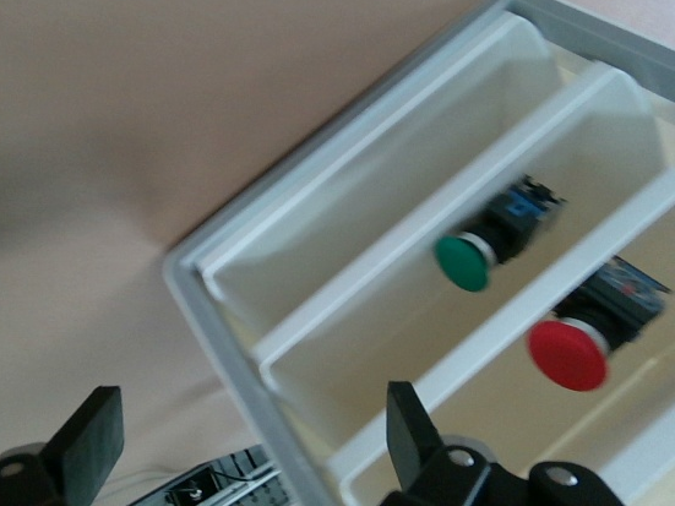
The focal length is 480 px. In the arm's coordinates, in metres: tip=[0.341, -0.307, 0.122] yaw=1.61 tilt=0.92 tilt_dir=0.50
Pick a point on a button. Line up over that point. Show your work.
Button: at (567, 353)
Going straight down, the gripper lands at: (129, 168)
Offset right in the image ~ 0.150 m
Offset up in the image ~ -0.061 m
Image right, in the arm's axes = (cos(yaw), sin(yaw)) = (cos(1.61), sin(1.61)) = (-0.039, 0.999)
Image up, in the arm's axes = (-sin(yaw), cos(yaw)) = (-0.999, -0.039)
Move = offset right * image right + offset up * image up = 0.150 * (-0.039, 0.999) + (-0.061) * (-0.999, -0.039) = (0.055, 0.152) m
Goal = tip + move = (0.341, -0.307) + (0.055, 0.152) = (0.396, -0.155) m
Length of the move = sqrt(0.055**2 + 0.152**2) = 0.162 m
Lined up before the move (within 0.02 m)? 0.162 >= 0.02, so no
